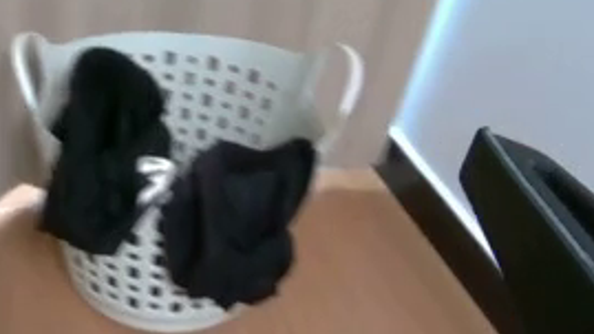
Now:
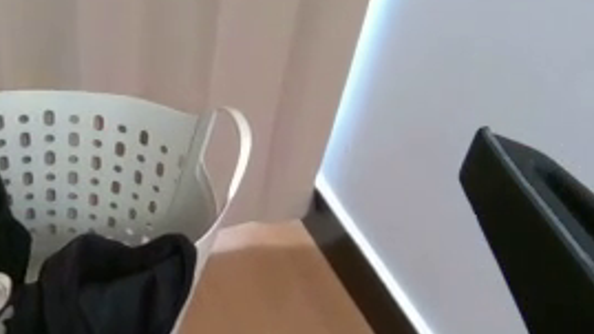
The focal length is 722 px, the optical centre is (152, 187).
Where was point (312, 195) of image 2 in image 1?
[387, 145]
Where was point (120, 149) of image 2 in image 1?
[230, 87]
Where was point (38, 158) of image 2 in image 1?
hidden
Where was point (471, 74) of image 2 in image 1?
[545, 23]
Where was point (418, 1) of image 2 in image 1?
out of view
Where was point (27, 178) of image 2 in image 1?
hidden
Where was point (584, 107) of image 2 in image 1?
out of view
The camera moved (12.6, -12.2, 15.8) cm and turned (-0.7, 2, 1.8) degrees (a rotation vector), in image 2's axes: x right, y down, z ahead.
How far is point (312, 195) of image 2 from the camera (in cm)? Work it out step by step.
Match in image 1: (387, 145)
Lens distortion: small
Without the rotation = (387, 145) rotated by (0.7, -2, -1.8) degrees = (358, 130)
Shift in y = 130 - 195 = -65 px
Pixels from centre = 130 - 187 = -57 px
Depth = (focal length · move down - pixels from centre · move ahead) / shift = (722 · (-12.2) - (-57) · 15.8) / (-65) = (-8808.4 - (-900.6)) / (-65) = -7907.8 / (-65) = 121.7 cm
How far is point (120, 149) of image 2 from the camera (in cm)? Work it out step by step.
Match in image 1: (230, 87)
Lens distortion: small
Without the rotation = (230, 87) rotated by (0.7, -2, -1.8) degrees = (201, 76)
Shift in x = 201 - 120 = 81 px
Pixels from centre = 201 - 152 = 49 px
Depth = (focal length · move right - pixels from centre · move ahead) / shift = (722 · 12.6 - 49 · 15.8) / 81 = (9097.2 - 774.2) / 81 = 8323 / 81 = 102.8 cm
